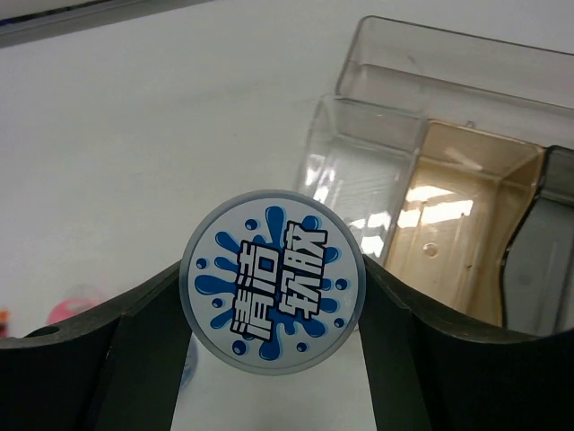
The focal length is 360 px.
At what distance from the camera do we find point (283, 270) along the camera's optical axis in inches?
4.67

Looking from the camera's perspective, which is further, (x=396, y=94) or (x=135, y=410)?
(x=396, y=94)

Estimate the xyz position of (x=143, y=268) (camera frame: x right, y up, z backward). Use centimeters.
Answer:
(-13.4, -4.7, -32.8)

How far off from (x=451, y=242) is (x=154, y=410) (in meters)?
0.263

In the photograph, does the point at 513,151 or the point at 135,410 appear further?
the point at 513,151

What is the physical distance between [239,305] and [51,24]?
1.548 feet

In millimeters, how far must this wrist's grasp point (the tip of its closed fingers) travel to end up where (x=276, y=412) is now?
194

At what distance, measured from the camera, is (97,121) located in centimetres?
37.2

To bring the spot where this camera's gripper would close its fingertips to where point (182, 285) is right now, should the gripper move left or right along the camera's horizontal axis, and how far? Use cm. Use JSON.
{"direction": "left", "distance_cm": 3.0}

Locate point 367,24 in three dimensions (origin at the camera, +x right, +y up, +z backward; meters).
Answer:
(0.063, 0.154, -0.280)

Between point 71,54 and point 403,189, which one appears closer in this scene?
point 403,189

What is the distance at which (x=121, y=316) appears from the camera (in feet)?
0.275

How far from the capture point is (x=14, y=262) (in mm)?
348

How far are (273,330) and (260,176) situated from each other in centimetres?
22.9

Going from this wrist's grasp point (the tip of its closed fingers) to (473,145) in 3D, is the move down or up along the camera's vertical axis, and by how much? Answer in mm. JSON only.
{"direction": "up", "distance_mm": 73}

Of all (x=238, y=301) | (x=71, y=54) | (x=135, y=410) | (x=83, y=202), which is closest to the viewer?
(x=135, y=410)

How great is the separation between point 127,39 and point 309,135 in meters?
0.240

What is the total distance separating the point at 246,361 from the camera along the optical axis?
117mm

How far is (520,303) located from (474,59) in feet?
0.649

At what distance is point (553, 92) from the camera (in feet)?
0.995

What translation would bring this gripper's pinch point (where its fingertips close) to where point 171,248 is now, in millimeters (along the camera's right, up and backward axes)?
(-103, -9, -180)

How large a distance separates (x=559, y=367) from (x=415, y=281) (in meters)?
0.266

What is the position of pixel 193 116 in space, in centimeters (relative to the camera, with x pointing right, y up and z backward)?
(-9.6, 10.3, -35.7)

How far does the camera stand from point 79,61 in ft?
1.292

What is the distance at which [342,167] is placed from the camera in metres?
0.321

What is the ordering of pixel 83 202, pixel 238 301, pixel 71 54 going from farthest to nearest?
1. pixel 71 54
2. pixel 83 202
3. pixel 238 301

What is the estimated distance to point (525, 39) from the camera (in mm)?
323
